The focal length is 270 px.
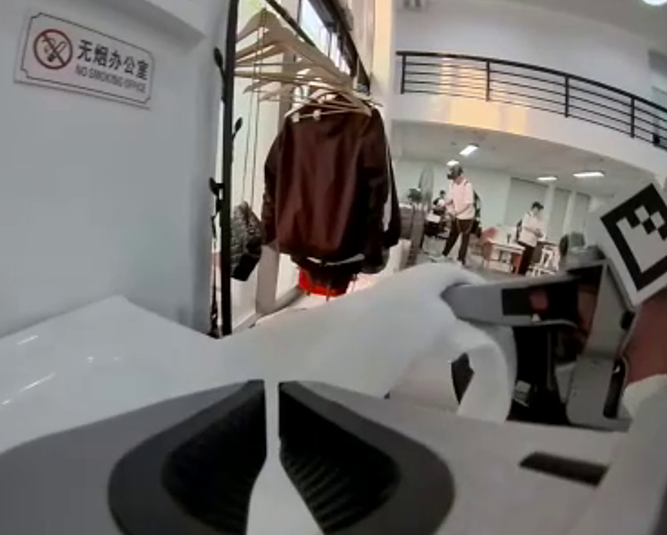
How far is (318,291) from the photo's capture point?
68.82 inches

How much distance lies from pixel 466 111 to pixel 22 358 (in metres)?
5.664

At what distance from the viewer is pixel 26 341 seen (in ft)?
0.734

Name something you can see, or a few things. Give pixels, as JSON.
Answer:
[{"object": "towel", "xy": [368, 332]}]

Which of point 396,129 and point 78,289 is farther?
point 396,129

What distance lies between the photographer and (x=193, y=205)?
556mm

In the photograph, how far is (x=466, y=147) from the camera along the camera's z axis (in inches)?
184.68

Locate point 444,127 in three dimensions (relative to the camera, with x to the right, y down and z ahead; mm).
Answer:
(2081, -2433, 4578)

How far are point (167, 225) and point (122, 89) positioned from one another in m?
0.285

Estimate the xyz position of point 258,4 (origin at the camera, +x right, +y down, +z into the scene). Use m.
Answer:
(-0.163, -0.715, 0.539)

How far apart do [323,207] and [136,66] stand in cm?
90.6

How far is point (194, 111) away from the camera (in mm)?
488

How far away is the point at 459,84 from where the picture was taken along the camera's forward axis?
13.737 feet

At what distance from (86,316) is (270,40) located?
2.716ft

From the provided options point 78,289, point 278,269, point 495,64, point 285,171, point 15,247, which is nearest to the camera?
point 15,247

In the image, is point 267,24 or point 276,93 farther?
point 276,93

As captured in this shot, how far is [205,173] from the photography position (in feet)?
1.877

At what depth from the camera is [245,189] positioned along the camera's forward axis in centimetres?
117.5
